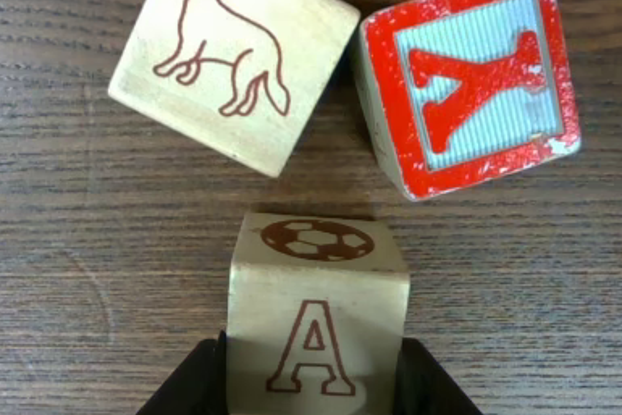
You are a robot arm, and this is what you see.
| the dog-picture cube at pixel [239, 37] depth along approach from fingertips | 0.8 centimeters |
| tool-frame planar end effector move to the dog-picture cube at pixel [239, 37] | left 1.1 centimeters, then up 5.7 centimeters |
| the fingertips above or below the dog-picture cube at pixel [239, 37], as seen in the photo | below |
